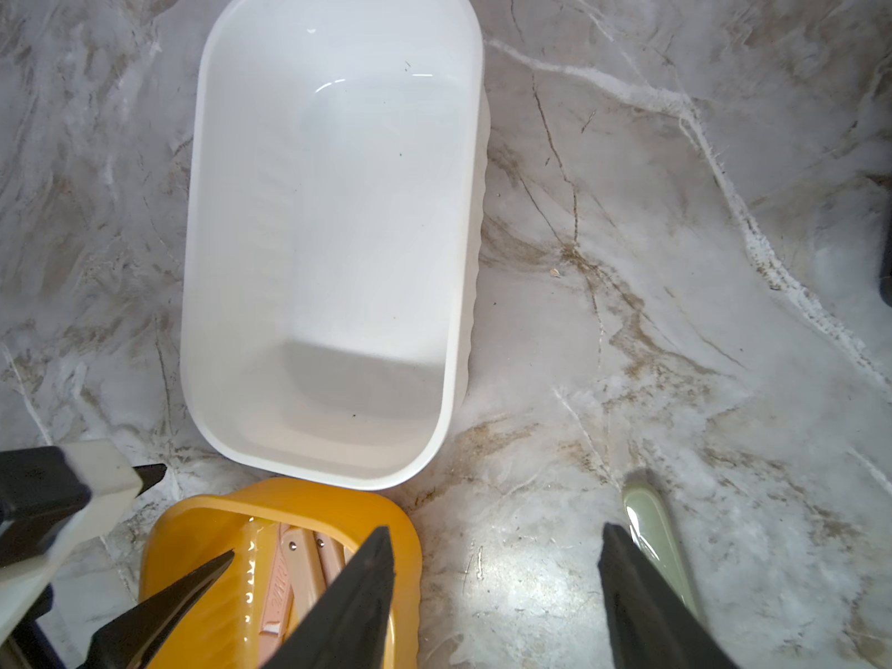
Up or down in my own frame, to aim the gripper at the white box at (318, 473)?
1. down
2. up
1
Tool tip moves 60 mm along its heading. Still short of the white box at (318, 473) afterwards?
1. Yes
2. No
1
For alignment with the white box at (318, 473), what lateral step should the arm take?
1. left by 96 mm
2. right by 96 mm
1
